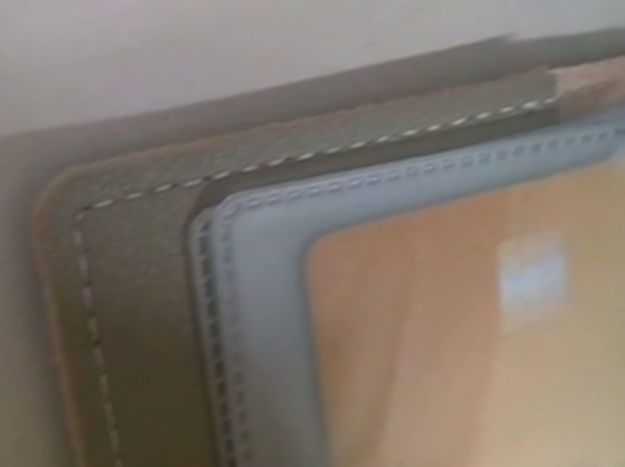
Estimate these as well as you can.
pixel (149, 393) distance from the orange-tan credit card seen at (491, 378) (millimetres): 40
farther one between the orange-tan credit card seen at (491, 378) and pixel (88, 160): orange-tan credit card seen at (491, 378)
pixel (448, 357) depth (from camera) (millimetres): 101
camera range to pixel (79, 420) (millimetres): 84
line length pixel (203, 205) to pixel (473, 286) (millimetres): 33
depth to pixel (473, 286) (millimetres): 101
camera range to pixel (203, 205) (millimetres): 87
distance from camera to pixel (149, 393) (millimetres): 87
